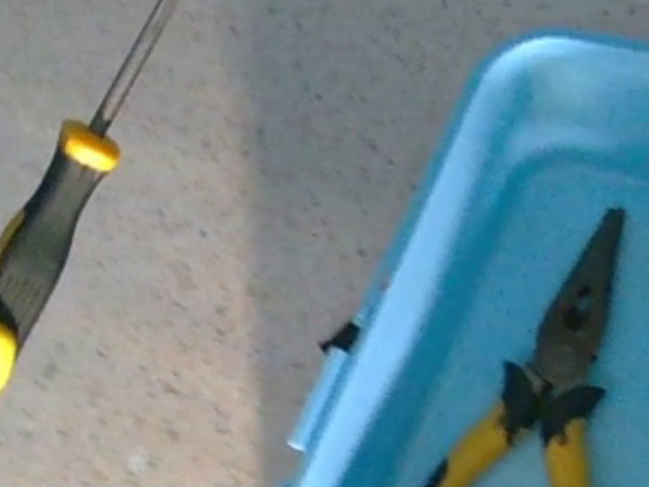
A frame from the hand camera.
### I need the actual distance from the orange-handled pliers located at (569,472) to the spot at pixel (339,66), not the on-screen one. Use centimetres. Round it.
They're about 20 centimetres apart.

### Please determine whether the orange-handled pliers located at (569,472) is closer to the camera than the spot at pixel (269,433). Yes or no?
Yes.

### What is the depth separation between the spot at pixel (545,278) and the spot at pixel (339,66), the farther of the two? Use centimetres. Round it.
8 centimetres.

### Tell me the distance from the camera to the spot at pixel (394,182). Use centimetres. Round it.
That's 35 centimetres.

### Looking at this photo, what's the depth of the spot at pixel (492,293)? Use centimetres. Round it.
Estimated at 31 centimetres.

### is the spot at pixel (123,311) closer than 20 centimetres to the camera
Yes or no?
No.

### At what distance from the camera does the spot at pixel (553,101) appear? Use centimetres. Round it.
The spot at pixel (553,101) sits about 29 centimetres away.

